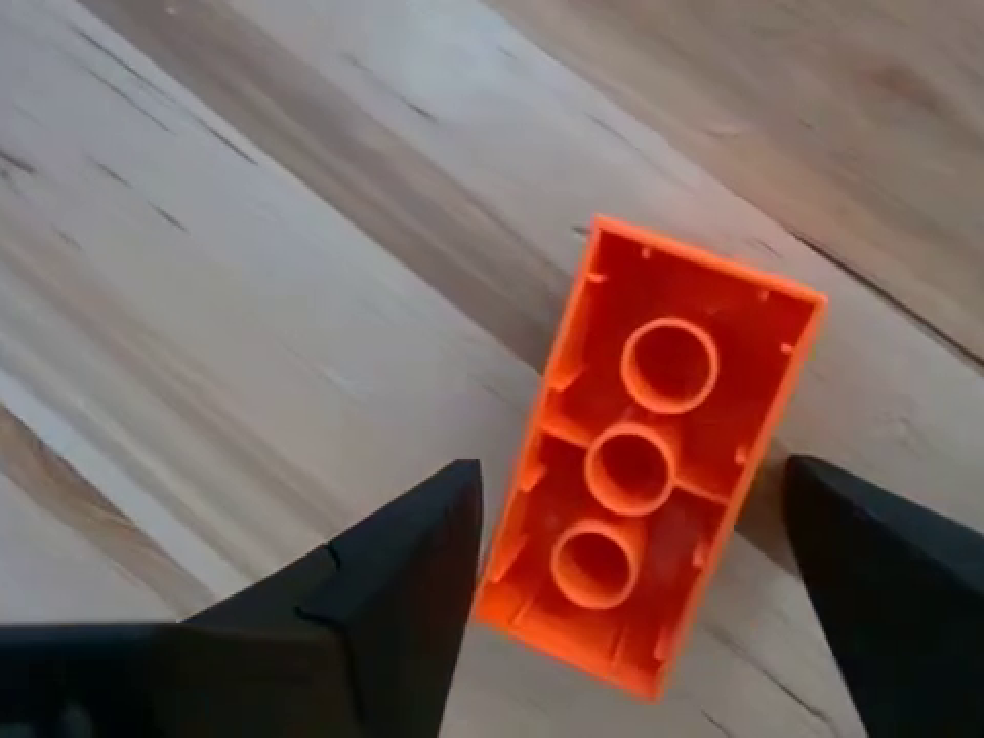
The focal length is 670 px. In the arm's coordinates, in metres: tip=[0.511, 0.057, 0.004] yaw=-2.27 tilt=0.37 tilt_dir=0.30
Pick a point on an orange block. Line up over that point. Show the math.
Orange block: pixel (685, 337)
Where the gripper would land: (647, 483)
Error right in the picture ≈ 0.007 m
Error up in the picture ≈ 0.026 m
Picture right, in the arm's axes = (cos(yaw), sin(yaw)) = (cos(-2.27), sin(-2.27)) = (-0.644, -0.765)
Picture up, in the arm's axes = (-sin(yaw), cos(yaw)) = (0.765, -0.644)
Move = error right × picture right + error up × picture up = 0.007 × (-0.644, -0.765) + 0.026 × (0.765, -0.644) = (0.015, -0.022) m
Target = tip + move = (0.511, 0.057) + (0.015, -0.022) = (0.526, 0.035) m
Length of the move = √(0.015² + (-0.022)²) = 0.027 m
Already lined up (within 0.02 m)? 0.027 ≥ 0.02, so no
